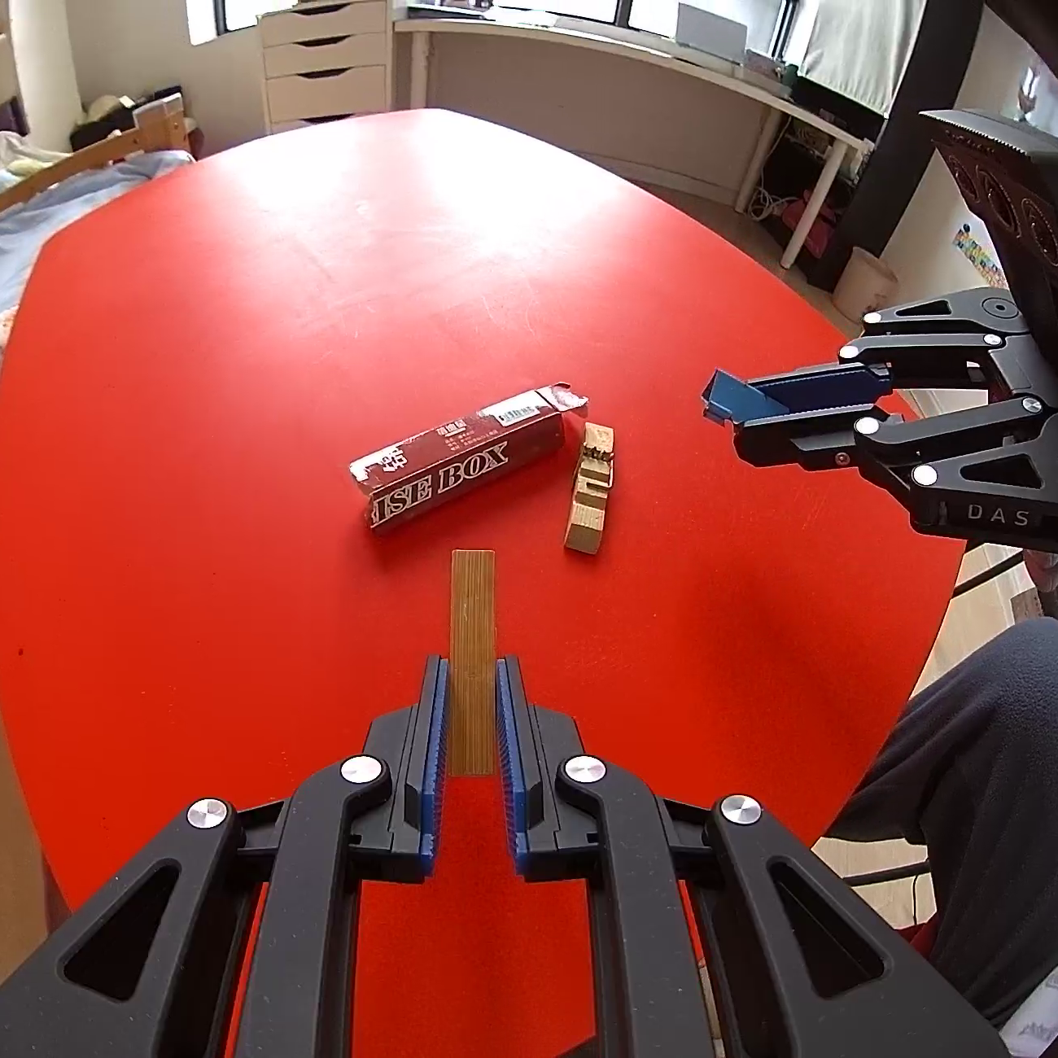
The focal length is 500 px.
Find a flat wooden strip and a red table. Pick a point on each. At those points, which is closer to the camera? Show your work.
Flat wooden strip: at (473, 618), depth ≈ 12.8 cm
Red table: at (304, 285), depth ≈ 23.5 cm
Compare the depths: 12.8 < 23.5
Answer: flat wooden strip
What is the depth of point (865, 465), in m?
0.113
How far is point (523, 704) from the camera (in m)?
0.099
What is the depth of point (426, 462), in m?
0.164
